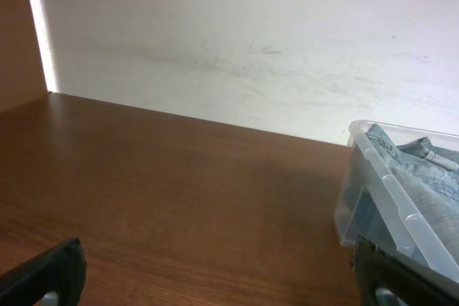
Query: Does the garment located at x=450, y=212 sit on the left-hand side of the gripper in this picture? True or false?
Result: False
Query: Report the distance the garment lies ahead of the fingertips along the gripper's heading.
Result: 9.8 centimeters
